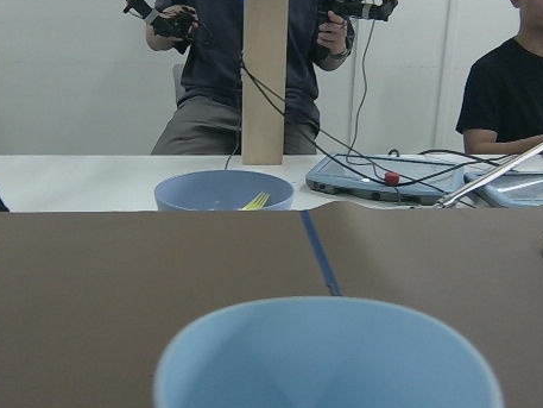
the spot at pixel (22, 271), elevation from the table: 0.0 in
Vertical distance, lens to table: 9.3 in
